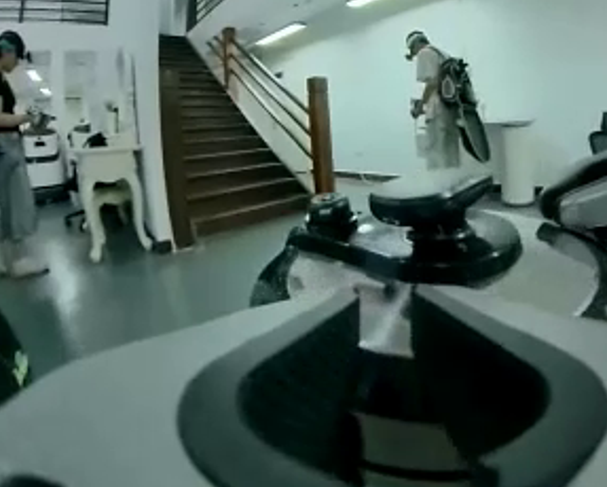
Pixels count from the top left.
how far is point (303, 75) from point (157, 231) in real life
approx. 366.6 cm

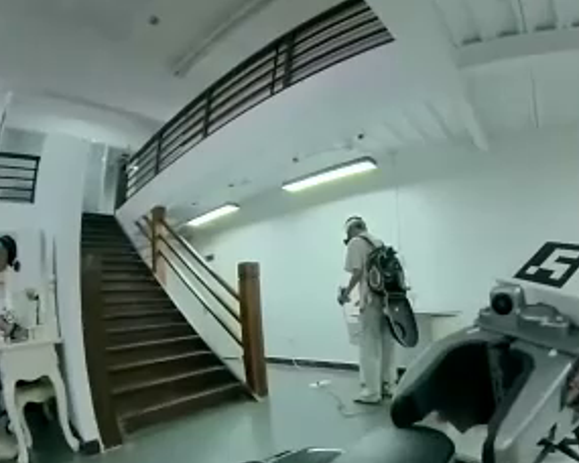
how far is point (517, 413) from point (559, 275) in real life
approx. 11.9 cm

